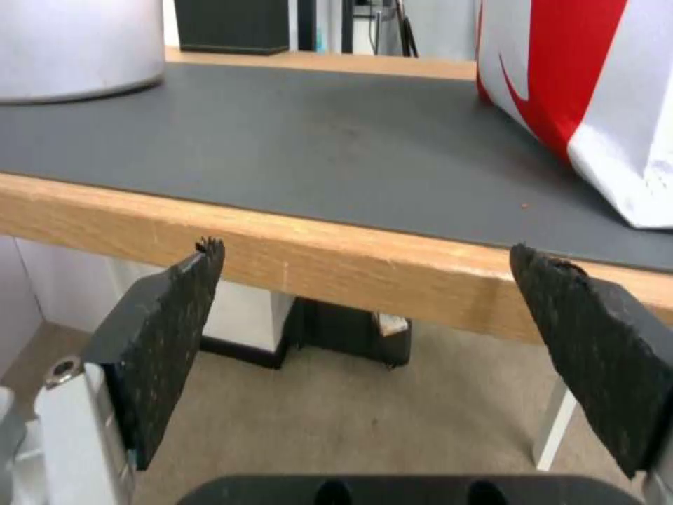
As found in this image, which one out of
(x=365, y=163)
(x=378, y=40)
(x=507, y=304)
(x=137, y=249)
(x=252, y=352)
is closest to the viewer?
(x=507, y=304)

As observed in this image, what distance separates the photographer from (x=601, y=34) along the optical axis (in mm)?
165

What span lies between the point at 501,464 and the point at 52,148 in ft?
3.584

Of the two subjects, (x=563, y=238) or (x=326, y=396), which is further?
(x=326, y=396)

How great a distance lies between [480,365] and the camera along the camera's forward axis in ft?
3.986

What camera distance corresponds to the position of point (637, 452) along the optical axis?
74 millimetres

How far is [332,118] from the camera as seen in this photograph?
1.082 feet

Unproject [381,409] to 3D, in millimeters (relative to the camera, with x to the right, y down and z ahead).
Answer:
(137, 365, 1071)

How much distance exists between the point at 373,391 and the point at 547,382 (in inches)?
24.09

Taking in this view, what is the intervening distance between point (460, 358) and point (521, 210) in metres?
1.138

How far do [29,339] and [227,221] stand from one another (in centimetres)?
160.9

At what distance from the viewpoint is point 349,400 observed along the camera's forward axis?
3.590ft

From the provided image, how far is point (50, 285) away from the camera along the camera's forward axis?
128.2 cm

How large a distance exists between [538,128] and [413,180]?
0.098 metres

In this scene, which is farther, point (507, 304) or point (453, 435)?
point (453, 435)

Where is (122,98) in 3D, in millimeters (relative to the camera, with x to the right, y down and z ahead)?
(-244, -132, 383)

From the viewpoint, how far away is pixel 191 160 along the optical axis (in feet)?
0.787

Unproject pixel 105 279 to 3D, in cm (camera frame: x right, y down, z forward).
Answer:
(-82.5, 6.8, 120.4)

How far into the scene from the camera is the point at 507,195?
0.203 meters

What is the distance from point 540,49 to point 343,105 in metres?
0.207

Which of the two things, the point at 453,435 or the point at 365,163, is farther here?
the point at 453,435

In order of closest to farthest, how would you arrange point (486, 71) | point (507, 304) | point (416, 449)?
point (507, 304), point (486, 71), point (416, 449)

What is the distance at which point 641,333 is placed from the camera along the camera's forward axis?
76 mm
